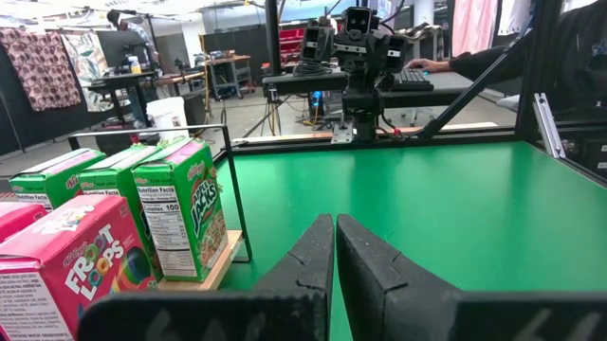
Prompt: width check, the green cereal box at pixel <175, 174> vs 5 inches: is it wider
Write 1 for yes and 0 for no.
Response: 0

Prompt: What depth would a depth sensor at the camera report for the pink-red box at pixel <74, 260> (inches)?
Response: 6.6 inches

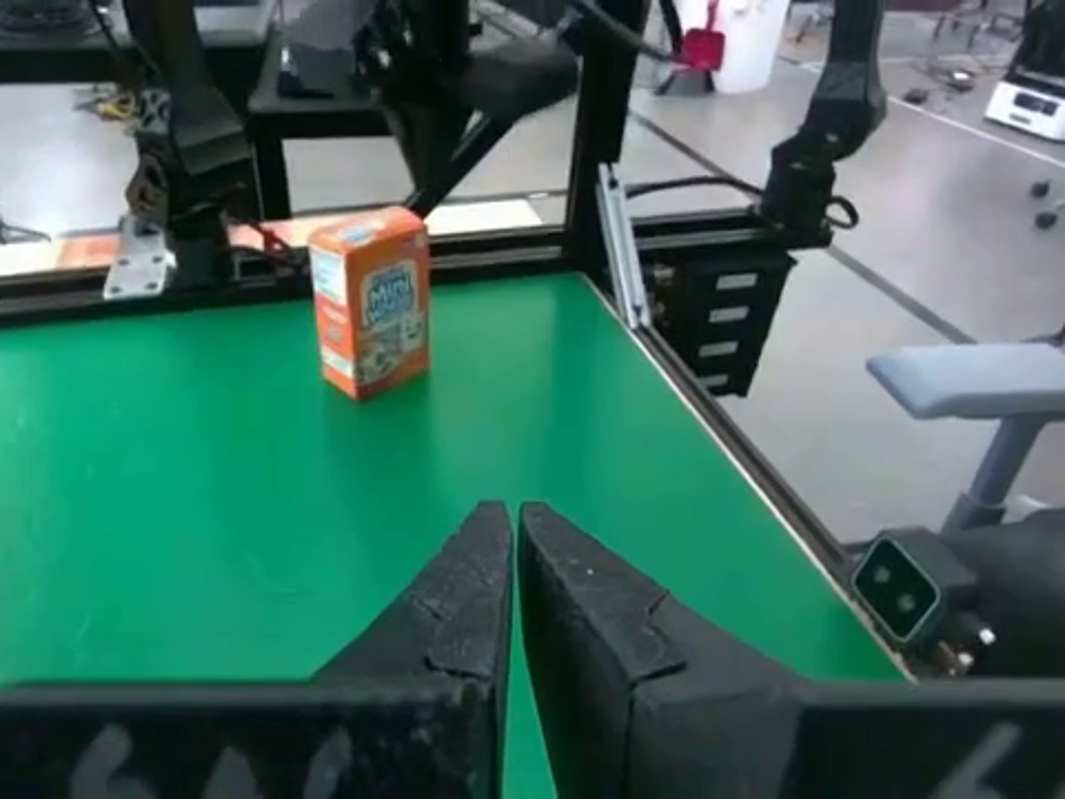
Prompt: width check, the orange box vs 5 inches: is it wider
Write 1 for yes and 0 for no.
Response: 0

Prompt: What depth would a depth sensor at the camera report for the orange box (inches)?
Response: 18.9 inches

